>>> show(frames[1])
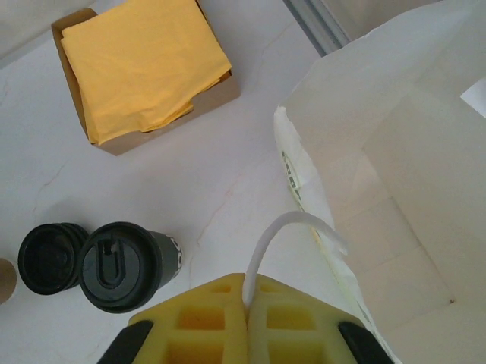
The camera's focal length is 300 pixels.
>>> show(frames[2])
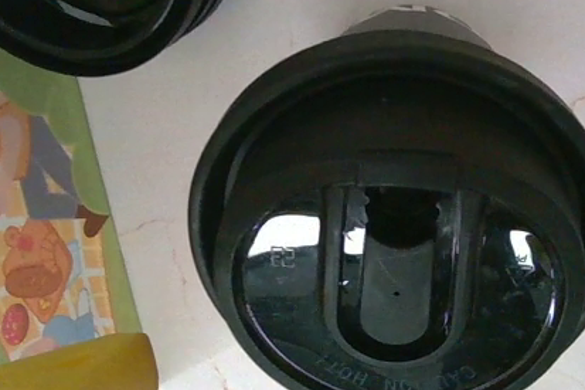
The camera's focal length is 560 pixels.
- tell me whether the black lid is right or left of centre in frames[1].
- left
